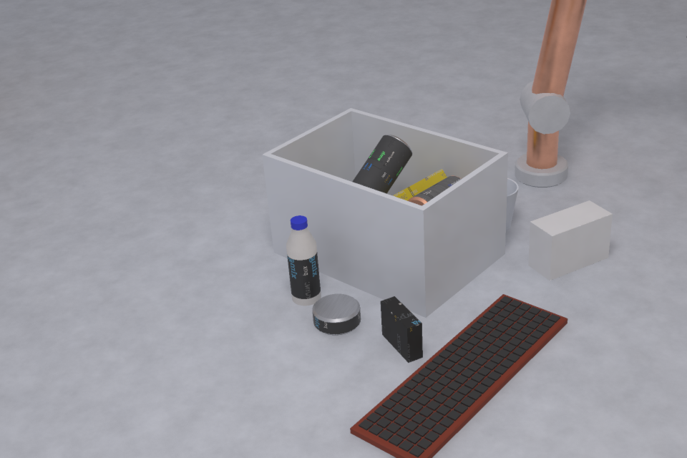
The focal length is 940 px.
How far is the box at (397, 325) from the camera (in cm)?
159.2
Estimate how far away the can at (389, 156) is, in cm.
179.9
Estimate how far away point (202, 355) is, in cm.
162.4
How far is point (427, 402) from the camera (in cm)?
146.0
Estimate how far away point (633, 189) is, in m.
2.026
